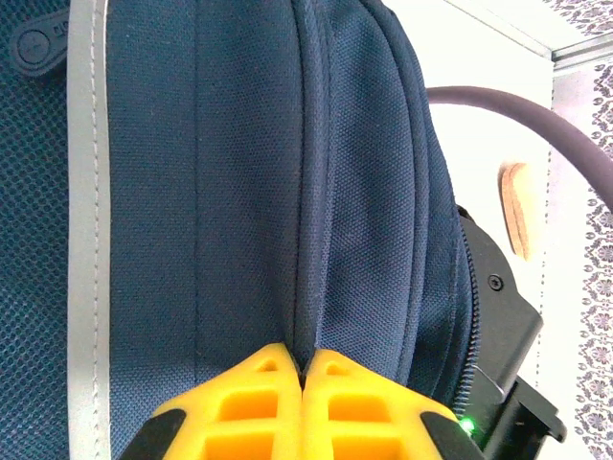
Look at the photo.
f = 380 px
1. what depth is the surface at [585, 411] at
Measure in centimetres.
67.1
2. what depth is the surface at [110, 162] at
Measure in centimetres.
10.1
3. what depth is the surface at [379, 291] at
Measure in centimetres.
9.8
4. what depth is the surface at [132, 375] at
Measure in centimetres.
10.1
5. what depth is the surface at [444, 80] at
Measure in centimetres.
48.3
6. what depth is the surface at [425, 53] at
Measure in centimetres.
45.9
